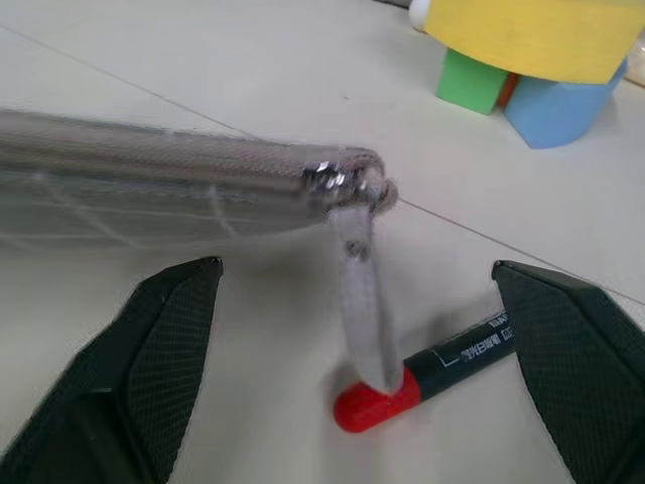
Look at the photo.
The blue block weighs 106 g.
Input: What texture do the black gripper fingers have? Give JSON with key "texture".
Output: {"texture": "fine ridged grid"}
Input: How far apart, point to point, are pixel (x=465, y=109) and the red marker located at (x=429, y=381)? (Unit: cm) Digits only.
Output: 26.0
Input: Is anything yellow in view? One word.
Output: Yes
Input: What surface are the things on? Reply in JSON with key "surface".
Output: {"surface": "flat white surface with a thin dark line"}
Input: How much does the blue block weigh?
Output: The blue block weighs 106 g.
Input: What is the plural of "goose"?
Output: Geese
